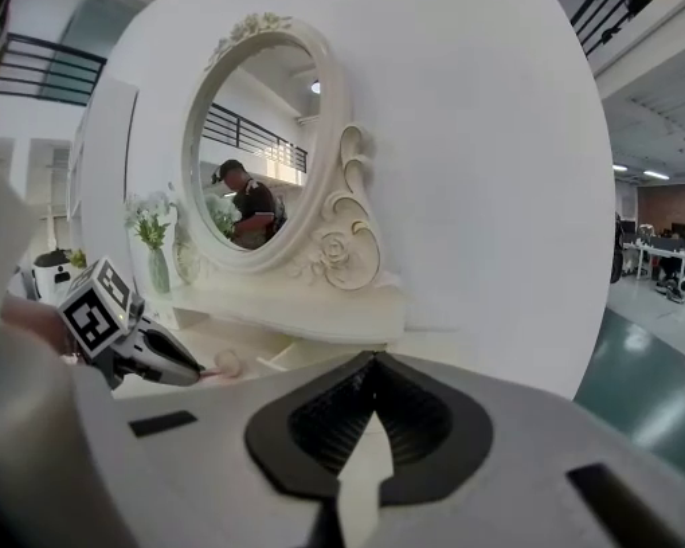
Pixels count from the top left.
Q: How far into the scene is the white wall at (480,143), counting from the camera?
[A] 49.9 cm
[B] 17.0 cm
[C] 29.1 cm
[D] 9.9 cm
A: C
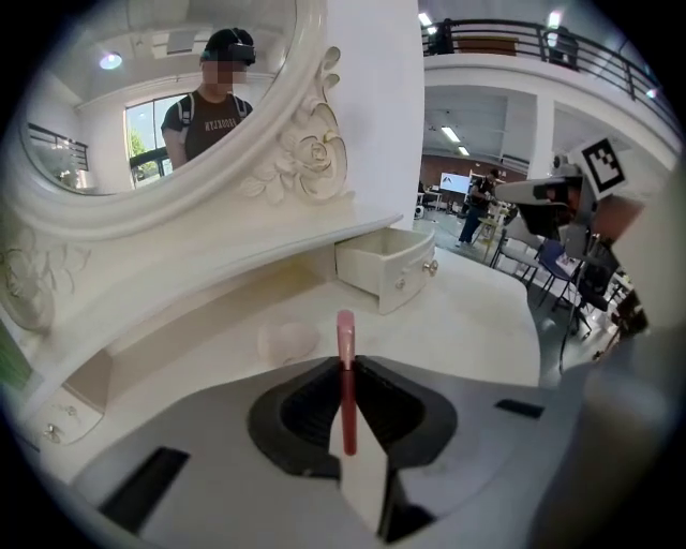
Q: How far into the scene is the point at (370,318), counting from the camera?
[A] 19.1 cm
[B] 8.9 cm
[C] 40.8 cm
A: A
